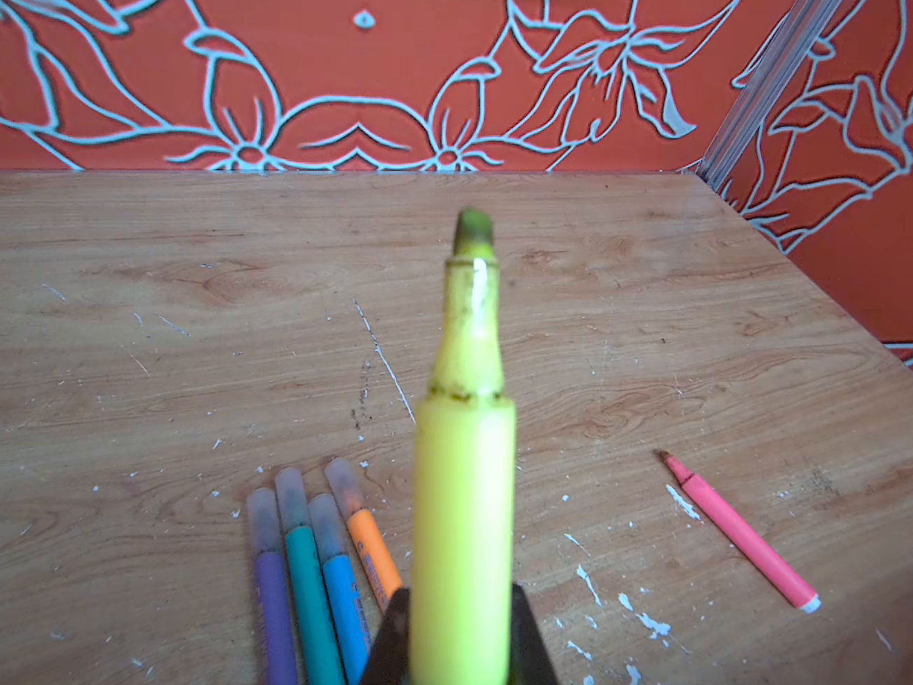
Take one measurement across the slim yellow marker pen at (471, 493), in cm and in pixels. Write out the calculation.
Physical span ≈ 1.4 cm
Edges: (414, 492), (512, 495)
Span in the image = √((512 - 414)² + (495 - 492)²) = 98 px
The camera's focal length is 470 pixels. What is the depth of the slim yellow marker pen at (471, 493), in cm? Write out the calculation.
Depth = focal length × physical span / span in the image = 470 × 1.4 / 98 = 6.7 cm
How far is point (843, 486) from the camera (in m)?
0.38
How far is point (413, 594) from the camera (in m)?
0.07
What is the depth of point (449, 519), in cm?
6.7
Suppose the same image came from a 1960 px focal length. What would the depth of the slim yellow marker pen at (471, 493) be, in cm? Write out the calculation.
Depth = focal length × physical span / span in the image = 1960 × 1.4 / 98 = 28.0 cm
